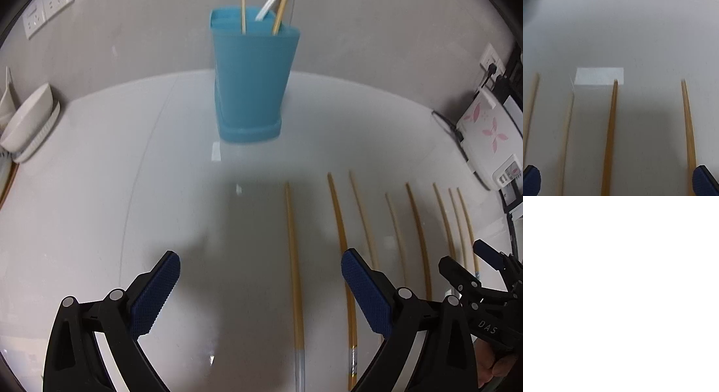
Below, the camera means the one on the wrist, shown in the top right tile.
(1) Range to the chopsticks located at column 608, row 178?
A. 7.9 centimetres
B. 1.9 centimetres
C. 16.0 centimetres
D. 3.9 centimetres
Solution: C.
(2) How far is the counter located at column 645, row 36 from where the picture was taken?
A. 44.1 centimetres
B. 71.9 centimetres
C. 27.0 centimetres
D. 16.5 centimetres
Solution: C.
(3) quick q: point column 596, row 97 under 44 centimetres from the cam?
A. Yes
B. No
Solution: A.
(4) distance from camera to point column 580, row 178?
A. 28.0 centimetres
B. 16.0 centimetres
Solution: B.
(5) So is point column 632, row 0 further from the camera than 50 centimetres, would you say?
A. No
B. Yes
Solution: A.
